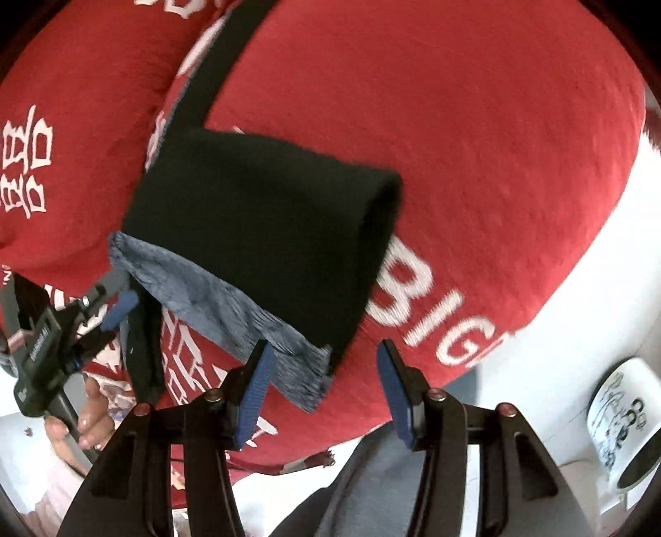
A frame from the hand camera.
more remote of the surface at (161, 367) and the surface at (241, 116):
The surface at (161, 367)
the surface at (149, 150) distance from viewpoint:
13.5 inches
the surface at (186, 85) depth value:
8.0 inches
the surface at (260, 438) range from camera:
9.0 inches
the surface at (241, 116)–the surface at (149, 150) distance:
13.3 inches
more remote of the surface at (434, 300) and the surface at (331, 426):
The surface at (331, 426)
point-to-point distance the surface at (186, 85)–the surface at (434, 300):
13.4 inches
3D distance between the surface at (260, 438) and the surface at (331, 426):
3.9 inches
